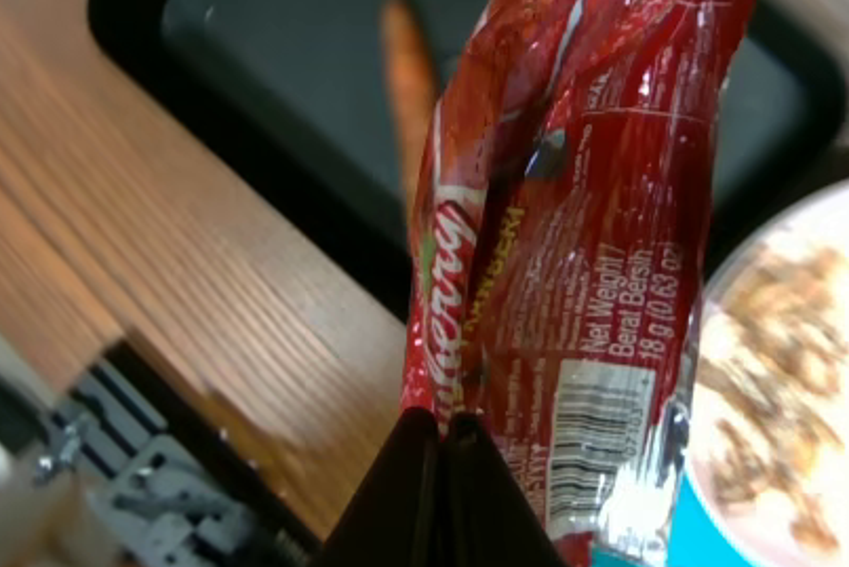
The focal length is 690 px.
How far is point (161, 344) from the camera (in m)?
0.361
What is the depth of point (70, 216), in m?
0.359
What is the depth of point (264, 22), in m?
0.318
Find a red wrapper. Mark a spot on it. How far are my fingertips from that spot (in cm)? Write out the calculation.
Where the fingertips would meet: pixel (435, 443), depth ≈ 9.5 cm
Red wrapper: pixel (563, 186), depth ≈ 10.8 cm
Forward = object depth - fingertip depth = 10.8 - 9.5 = 1.3 cm
Right of the fingertips ≈ 2.0 cm
Down from the fingertips ≈ -3.6 cm
Straight-line distance = √(forward² + right² + down²) = √(1.3² + 2.0² + (-3.6)²) = 4.3 cm
